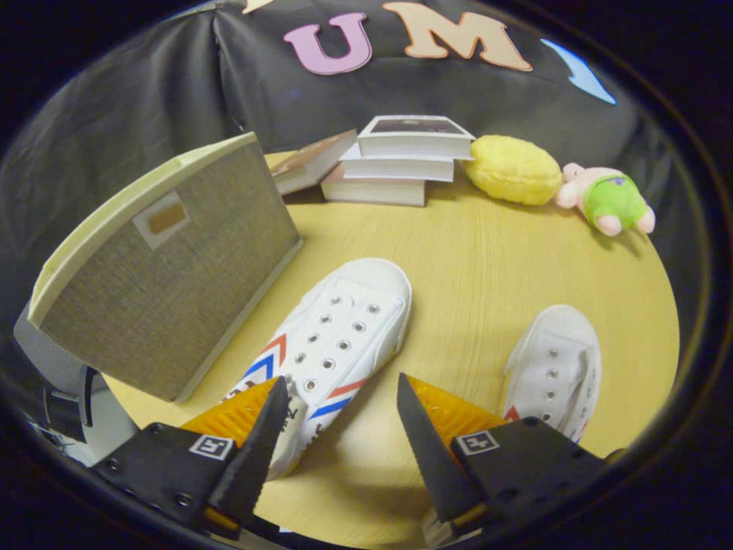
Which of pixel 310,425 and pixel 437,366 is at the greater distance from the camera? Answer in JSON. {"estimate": "pixel 437,366"}
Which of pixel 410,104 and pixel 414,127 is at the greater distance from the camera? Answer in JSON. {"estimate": "pixel 410,104"}
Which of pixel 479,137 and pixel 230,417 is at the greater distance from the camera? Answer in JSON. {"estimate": "pixel 479,137"}
